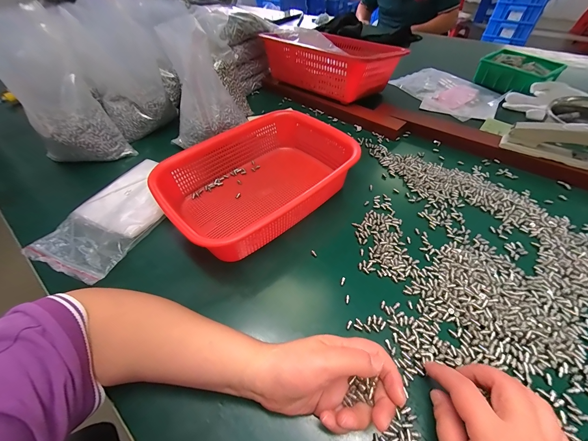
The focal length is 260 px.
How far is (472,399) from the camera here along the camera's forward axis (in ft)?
0.65

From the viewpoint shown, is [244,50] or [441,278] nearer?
[441,278]

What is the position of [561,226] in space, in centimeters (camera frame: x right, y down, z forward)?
(36.9, 0.9, 35.5)

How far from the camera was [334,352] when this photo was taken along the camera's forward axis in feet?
0.70

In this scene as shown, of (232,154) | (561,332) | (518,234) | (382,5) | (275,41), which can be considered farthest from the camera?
(382,5)

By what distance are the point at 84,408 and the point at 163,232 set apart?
9.03 inches

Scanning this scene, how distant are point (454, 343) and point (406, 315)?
0.167 feet

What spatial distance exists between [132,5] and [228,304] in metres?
0.62

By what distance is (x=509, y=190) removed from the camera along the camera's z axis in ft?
1.32

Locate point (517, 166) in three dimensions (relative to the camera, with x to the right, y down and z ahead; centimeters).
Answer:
(38.2, -9.3, 44.0)

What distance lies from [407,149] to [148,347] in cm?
49.9

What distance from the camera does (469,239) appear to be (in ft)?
1.16

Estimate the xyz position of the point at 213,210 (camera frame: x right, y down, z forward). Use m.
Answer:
(-0.130, -0.016, 0.415)

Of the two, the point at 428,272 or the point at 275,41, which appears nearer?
the point at 428,272

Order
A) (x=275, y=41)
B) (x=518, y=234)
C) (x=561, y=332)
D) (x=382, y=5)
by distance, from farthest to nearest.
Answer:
(x=382, y=5) > (x=275, y=41) > (x=518, y=234) > (x=561, y=332)

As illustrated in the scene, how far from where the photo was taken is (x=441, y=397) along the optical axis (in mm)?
229

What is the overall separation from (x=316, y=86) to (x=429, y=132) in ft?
0.85

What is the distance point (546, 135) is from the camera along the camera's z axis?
0.40 meters

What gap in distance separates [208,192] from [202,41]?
23.3 cm

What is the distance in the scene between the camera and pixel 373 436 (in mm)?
229

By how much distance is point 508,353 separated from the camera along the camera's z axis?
0.863 ft

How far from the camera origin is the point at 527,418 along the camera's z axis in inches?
7.22
